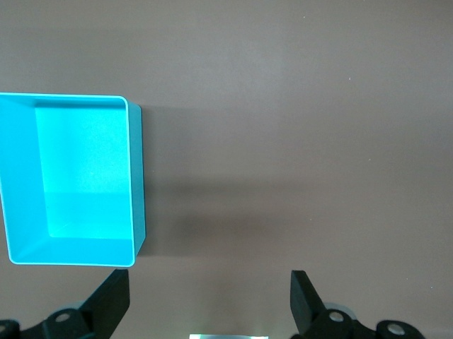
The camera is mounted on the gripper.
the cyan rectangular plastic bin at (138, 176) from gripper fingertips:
41.6 centimetres
